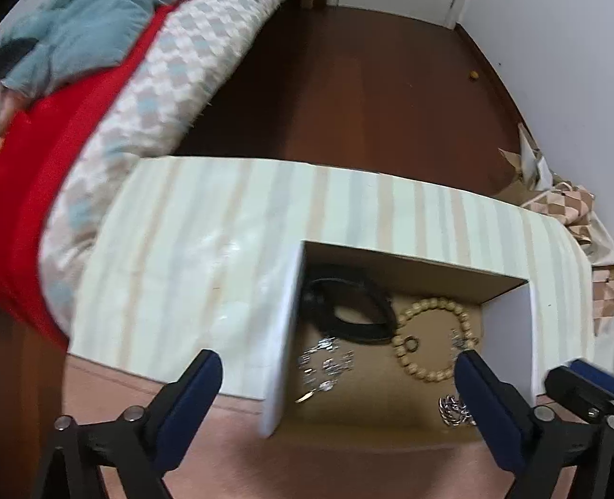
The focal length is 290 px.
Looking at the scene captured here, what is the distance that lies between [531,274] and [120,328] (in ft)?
1.357

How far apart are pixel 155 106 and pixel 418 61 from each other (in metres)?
1.373

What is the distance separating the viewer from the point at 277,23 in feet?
4.297

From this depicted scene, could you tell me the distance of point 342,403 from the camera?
0.651 feet

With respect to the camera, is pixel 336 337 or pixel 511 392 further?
pixel 336 337

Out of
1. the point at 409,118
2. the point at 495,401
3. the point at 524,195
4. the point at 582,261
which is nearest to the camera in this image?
the point at 495,401

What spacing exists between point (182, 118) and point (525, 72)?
1.405 meters

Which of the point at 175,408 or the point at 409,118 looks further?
the point at 409,118

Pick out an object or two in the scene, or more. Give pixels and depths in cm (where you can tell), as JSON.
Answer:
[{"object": "striped table", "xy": [220, 231], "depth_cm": 25.6}, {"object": "small dark ring", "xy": [411, 344]}, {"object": "bed", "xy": [98, 87]}, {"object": "black bracelet", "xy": [348, 306]}, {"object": "beige bead bracelet", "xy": [434, 340]}, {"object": "open cardboard box", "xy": [282, 326]}]

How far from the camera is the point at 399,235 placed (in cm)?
25.8

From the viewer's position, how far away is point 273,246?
0.822 feet

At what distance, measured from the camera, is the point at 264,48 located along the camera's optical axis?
1.165 meters

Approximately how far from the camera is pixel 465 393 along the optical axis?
0.090 metres

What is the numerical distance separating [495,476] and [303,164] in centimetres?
36.5

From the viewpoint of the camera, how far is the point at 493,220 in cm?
26.8

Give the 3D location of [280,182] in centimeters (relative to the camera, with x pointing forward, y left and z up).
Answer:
(28.0, 2.6, 6.6)

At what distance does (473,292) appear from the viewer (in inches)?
8.07

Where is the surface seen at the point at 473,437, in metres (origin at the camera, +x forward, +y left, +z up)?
(0.144, -0.111, -0.129)
